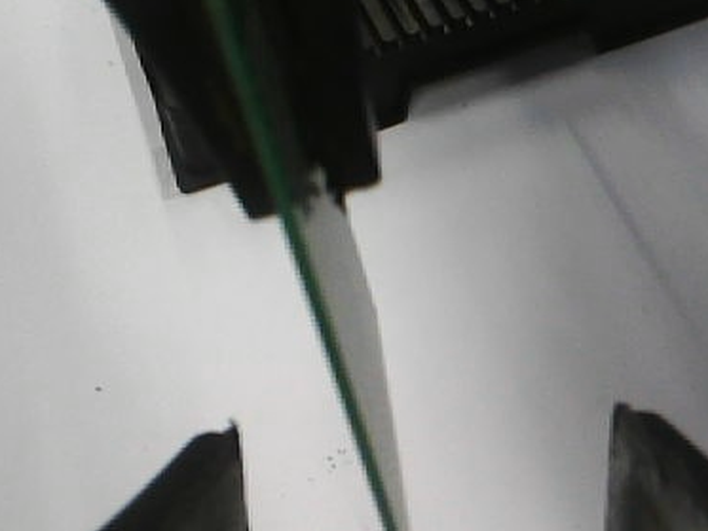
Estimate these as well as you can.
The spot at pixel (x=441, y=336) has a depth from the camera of 324 mm.
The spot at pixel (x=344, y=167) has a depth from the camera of 114 mm.
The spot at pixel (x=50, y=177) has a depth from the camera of 372 mm.
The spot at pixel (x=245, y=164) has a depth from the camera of 115 mm.
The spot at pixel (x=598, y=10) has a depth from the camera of 363 mm.
